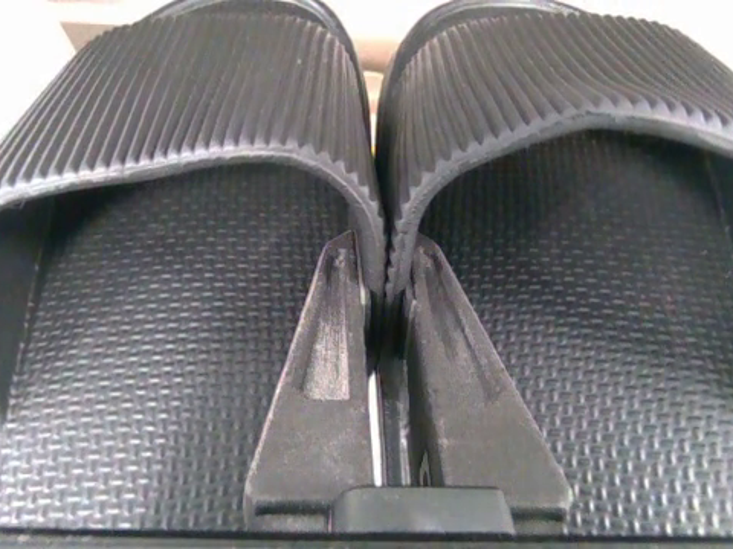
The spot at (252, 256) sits 17.0 centimeters from the camera.
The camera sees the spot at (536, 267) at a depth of 16.4 centimeters.
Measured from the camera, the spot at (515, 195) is 17.1 centimeters away.
